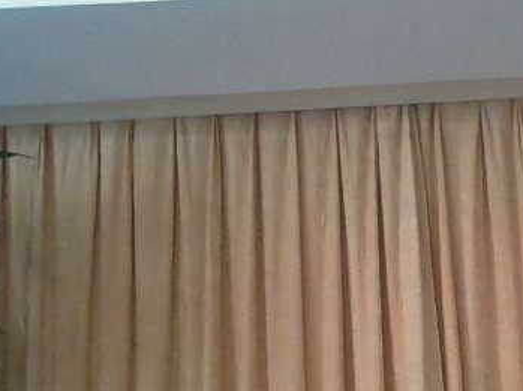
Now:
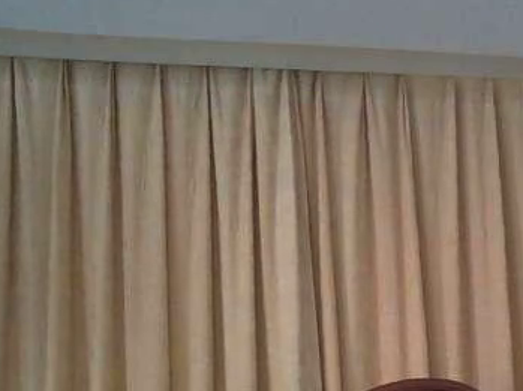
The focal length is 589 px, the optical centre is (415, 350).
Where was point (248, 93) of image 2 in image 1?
[372, 129]
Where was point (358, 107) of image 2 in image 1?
[475, 133]
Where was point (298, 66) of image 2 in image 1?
[416, 101]
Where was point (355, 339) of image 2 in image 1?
[476, 357]
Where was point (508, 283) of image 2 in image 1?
out of view
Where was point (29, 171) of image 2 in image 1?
[187, 215]
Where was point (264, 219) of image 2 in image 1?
[388, 246]
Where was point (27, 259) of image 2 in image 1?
[186, 292]
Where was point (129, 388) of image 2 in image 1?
out of view
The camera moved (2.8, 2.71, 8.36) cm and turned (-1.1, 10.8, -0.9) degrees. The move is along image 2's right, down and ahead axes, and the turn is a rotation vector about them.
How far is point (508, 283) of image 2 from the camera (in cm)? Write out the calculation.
Same point in image 1: out of view, so can't triangulate
Depth by eye ≈ 242.4 cm
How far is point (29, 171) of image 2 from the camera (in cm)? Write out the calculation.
Same point in image 1: (187, 215)
Lens distortion: too large to triangulate
Depth by eye ≈ 211.4 cm
